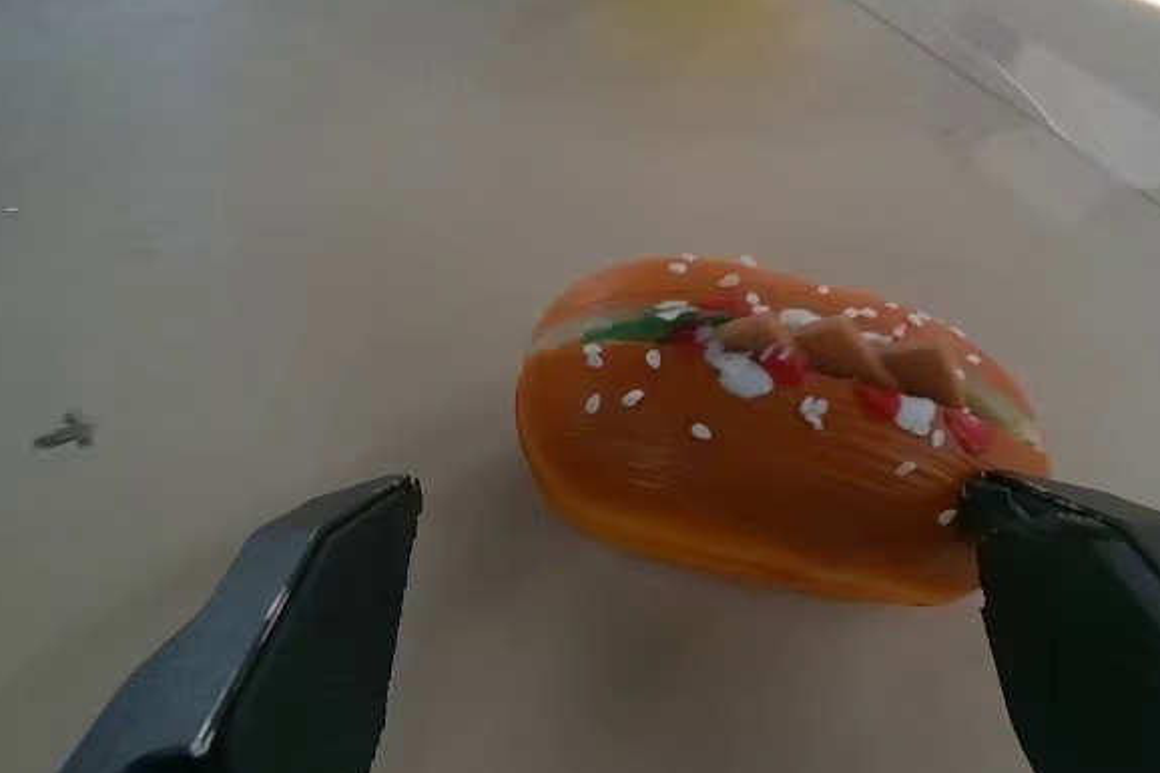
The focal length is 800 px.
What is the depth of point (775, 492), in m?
0.102
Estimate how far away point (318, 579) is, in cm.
7.0
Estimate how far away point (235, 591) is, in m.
0.068
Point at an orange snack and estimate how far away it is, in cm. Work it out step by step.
Pixel: (799, 462)
Endpoints: (526, 362), (964, 479)
Size in the image = √((964 - 526)² + (479 - 362)²) = 453 px
Actual size ≈ 6.1 cm
Depth = focal length · actual size / size in the image = 800 · 6.1 / 453 = 10.8 cm
